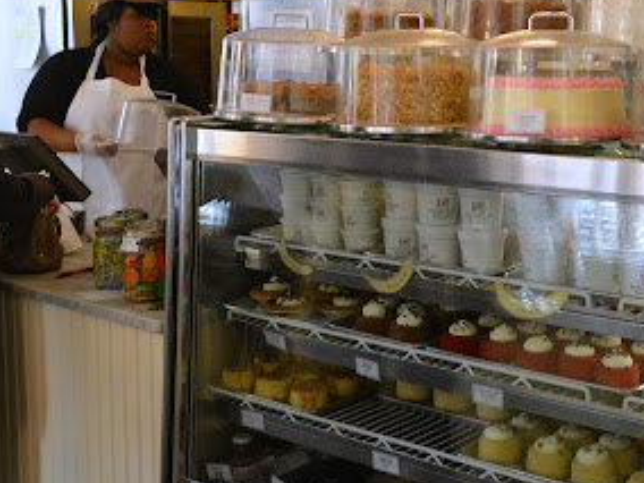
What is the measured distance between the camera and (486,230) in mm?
2162

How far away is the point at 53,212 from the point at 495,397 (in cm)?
181

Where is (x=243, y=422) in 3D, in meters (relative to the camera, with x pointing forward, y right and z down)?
(2.66, -0.19, 0.45)

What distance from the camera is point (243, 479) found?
2662 mm

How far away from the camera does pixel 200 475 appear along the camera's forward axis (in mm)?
2695

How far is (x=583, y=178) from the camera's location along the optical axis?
5.93ft

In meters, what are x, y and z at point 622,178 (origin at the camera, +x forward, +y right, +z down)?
(1.75, 0.52, -0.11)

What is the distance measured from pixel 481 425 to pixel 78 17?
4578 mm

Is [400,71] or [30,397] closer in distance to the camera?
[400,71]

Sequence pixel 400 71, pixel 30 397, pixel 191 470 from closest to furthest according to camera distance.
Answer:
1. pixel 400 71
2. pixel 191 470
3. pixel 30 397

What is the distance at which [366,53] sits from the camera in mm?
2216

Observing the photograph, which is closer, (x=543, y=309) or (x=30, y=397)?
(x=543, y=309)

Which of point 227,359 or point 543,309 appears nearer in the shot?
point 543,309

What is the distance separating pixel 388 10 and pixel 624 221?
3.42ft

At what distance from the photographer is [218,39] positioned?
692 cm

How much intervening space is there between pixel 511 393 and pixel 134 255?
1247mm

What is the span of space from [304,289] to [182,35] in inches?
174

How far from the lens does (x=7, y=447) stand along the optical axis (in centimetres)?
349

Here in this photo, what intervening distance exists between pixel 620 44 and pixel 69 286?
1900 millimetres

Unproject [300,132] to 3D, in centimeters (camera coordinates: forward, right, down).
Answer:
(237, -5, -25)

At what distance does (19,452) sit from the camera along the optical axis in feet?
11.3

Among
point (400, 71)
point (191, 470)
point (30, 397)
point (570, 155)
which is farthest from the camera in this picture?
point (30, 397)

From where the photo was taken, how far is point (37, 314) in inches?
129
